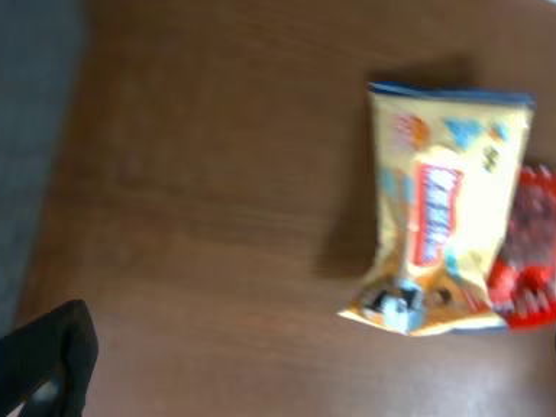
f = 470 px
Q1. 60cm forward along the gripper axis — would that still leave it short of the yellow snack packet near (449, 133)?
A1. no

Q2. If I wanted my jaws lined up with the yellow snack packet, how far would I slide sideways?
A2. 10.2cm to the right

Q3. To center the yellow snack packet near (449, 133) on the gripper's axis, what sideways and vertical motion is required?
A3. 10.2cm to the right, 8.7cm down

